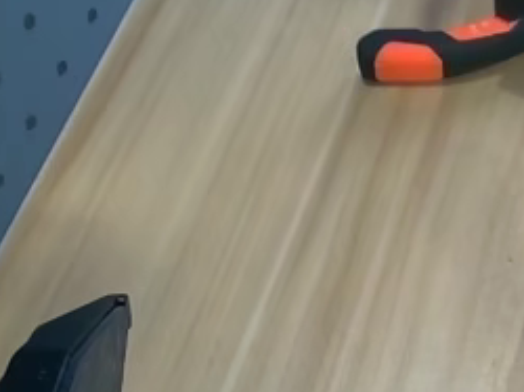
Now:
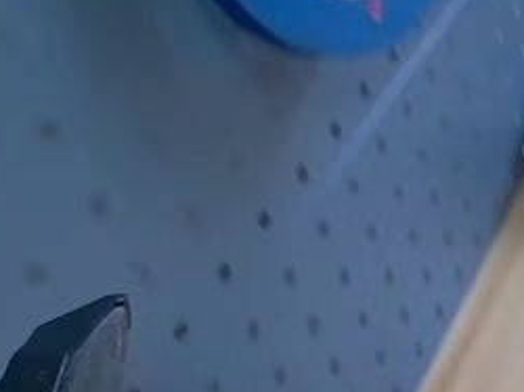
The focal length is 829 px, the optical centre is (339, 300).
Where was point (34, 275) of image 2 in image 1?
out of view
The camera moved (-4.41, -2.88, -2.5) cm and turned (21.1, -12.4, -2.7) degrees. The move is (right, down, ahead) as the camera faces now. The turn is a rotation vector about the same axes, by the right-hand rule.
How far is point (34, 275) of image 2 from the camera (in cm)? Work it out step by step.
Match in image 1: out of view, so can't triangulate
Depth by eye: about 19.4 cm
